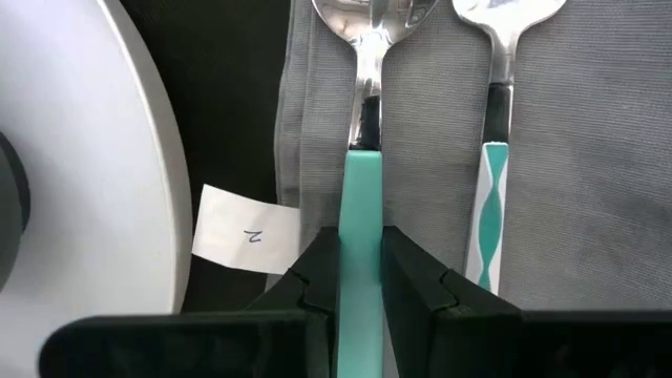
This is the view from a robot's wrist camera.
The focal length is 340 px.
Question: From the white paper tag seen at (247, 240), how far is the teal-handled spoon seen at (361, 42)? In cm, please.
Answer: around 7.3 centimetres

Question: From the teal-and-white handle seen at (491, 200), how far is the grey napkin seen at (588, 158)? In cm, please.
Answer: around 2.8 centimetres

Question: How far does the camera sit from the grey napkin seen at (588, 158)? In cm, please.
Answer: around 9.4 centimetres

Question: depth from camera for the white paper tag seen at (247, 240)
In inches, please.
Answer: around 4.5 inches

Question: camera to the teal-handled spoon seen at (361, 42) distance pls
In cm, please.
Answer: around 9.9 centimetres

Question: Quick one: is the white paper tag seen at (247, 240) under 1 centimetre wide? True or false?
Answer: false

